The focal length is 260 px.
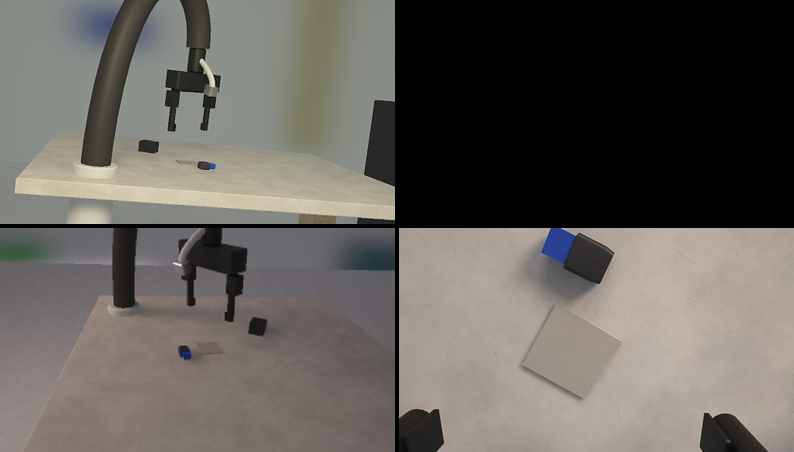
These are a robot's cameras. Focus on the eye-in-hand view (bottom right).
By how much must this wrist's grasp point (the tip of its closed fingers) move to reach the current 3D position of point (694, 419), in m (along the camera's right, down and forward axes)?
(0.087, 0.025, 0.093)

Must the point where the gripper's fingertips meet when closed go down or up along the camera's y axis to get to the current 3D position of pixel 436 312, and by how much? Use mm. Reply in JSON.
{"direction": "up", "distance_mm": 57}

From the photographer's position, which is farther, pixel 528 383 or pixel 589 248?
pixel 528 383

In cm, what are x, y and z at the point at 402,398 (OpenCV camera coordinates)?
(-15.3, 4.6, 20.7)

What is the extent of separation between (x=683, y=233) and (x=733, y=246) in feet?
0.109

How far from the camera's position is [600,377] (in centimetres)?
19.6

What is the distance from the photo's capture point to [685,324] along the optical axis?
183 mm

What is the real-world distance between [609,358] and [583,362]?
0.020 m

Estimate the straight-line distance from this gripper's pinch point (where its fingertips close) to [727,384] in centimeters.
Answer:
13.7

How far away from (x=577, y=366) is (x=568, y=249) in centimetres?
8.2

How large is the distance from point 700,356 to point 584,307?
0.091 metres

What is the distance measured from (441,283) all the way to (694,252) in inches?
6.78

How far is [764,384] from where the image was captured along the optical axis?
0.635ft

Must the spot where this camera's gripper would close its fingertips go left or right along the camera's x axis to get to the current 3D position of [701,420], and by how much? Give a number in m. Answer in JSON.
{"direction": "right", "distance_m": 0.092}

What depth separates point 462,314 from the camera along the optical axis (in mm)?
186

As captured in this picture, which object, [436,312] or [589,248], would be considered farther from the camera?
[436,312]

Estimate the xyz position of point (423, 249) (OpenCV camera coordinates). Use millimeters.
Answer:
(-116, -61, 174)

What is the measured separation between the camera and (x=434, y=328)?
19.0cm

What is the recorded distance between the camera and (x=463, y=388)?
203 mm

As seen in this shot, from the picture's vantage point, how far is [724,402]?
19.9 cm

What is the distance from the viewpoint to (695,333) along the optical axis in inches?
7.27

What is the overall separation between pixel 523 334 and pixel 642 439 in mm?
125

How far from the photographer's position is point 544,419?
0.208m

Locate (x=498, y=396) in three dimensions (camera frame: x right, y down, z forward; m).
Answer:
(-0.076, 0.044, 0.204)

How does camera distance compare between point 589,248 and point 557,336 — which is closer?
point 589,248
